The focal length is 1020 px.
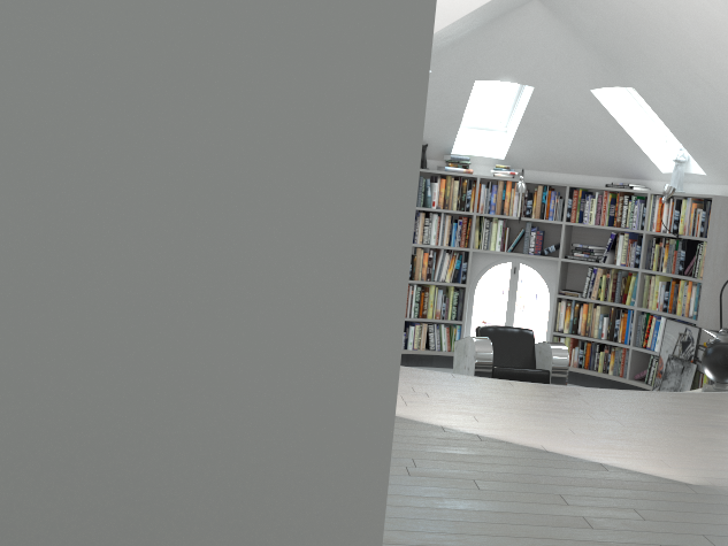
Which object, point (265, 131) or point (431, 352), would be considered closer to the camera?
point (265, 131)

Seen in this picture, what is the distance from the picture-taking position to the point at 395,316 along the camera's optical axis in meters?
2.38

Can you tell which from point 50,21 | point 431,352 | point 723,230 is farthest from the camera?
point 431,352

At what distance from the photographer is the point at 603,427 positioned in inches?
206

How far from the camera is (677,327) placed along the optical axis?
9.32 meters

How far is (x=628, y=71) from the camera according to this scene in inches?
340

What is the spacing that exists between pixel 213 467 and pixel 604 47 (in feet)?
22.9

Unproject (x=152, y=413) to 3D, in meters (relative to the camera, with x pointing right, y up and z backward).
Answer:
(-0.48, -0.32, -2.36)

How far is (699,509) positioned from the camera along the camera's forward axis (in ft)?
12.8

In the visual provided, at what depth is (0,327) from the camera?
7.60ft

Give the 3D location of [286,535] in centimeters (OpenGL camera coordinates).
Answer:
(-18, -62, -240)

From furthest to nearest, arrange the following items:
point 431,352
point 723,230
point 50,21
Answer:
point 431,352, point 723,230, point 50,21

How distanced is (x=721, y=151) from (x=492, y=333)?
8.38 feet

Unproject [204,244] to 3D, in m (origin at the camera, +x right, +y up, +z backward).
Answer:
(-0.36, 0.06, -2.33)

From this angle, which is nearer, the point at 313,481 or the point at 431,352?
the point at 313,481

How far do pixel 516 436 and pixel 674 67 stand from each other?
4095 mm

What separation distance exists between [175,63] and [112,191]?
0.32m

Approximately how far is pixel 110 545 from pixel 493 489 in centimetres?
192

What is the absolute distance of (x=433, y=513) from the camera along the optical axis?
358 centimetres

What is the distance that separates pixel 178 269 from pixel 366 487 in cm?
67

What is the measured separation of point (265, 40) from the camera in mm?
2299

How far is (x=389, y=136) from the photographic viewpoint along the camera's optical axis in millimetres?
2337
